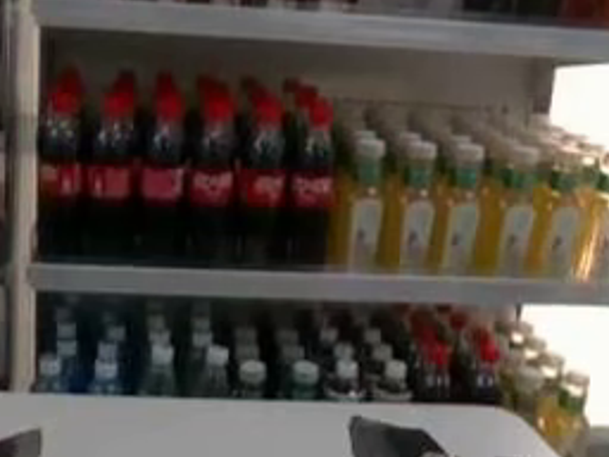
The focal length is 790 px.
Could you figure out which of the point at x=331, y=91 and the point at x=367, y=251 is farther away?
the point at x=331, y=91
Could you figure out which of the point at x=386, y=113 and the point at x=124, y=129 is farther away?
the point at x=386, y=113
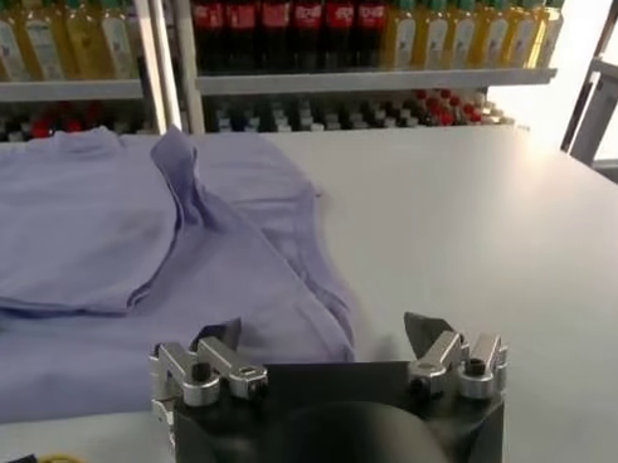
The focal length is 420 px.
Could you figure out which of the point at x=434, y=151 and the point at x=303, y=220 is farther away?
the point at x=434, y=151
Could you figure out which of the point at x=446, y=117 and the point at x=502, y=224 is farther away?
the point at x=446, y=117
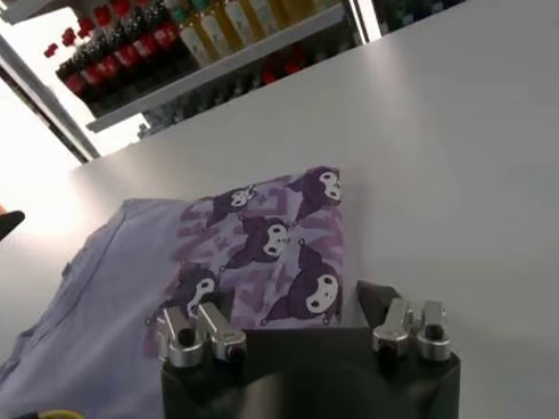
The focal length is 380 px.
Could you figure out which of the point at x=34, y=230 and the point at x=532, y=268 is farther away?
the point at x=34, y=230
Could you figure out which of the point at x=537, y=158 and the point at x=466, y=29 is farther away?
the point at x=466, y=29
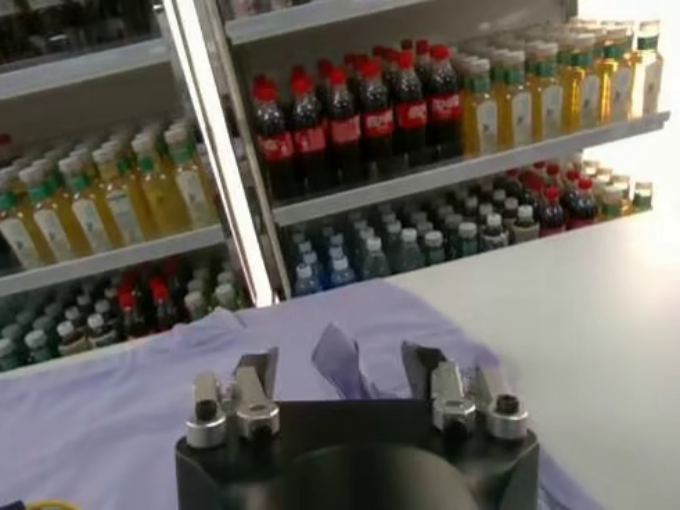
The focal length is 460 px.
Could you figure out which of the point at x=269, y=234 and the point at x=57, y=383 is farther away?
the point at x=269, y=234
